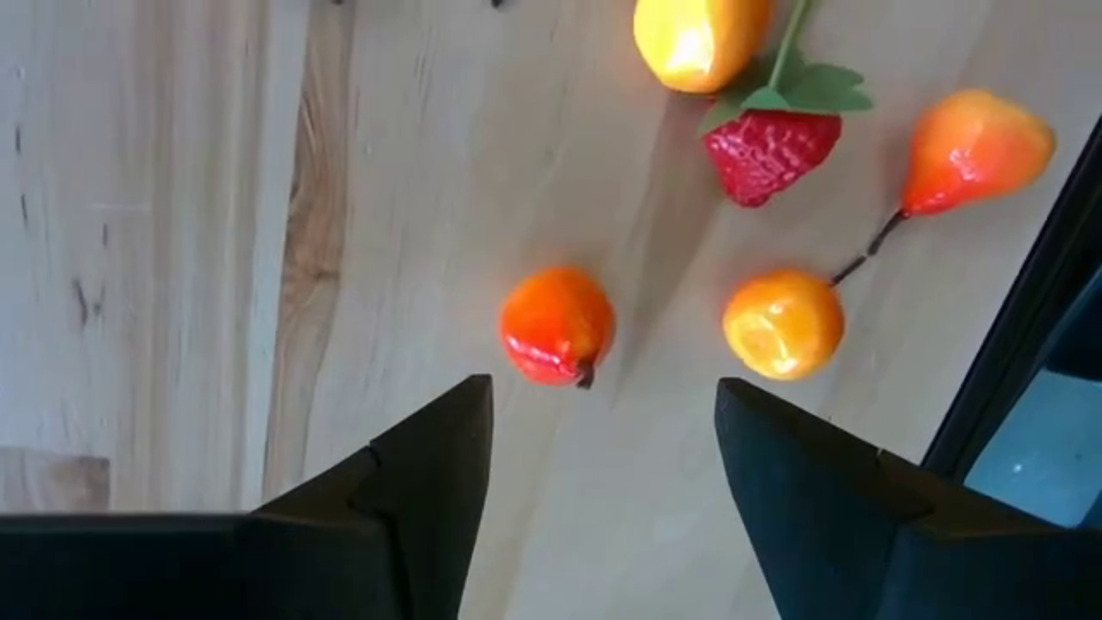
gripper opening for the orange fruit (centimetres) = 3.1
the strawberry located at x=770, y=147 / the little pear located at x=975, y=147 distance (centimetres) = 5.7
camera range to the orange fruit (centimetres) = 14.3
